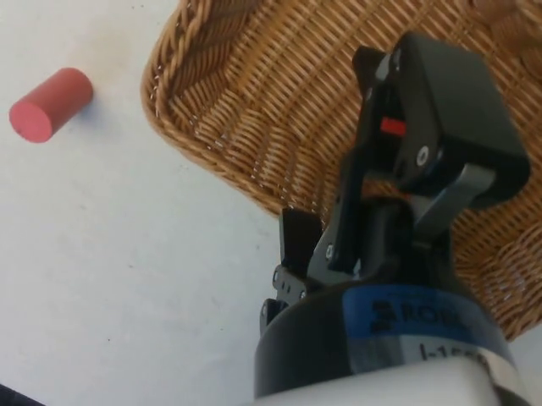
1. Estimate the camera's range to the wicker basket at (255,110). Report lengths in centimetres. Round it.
Roughly 34 centimetres.
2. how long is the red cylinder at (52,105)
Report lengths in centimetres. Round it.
Roughly 6 centimetres.
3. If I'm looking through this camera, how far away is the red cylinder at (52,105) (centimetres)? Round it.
Roughly 32 centimetres.
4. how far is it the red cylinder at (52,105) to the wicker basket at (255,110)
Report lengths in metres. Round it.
Roughly 0.13 metres.
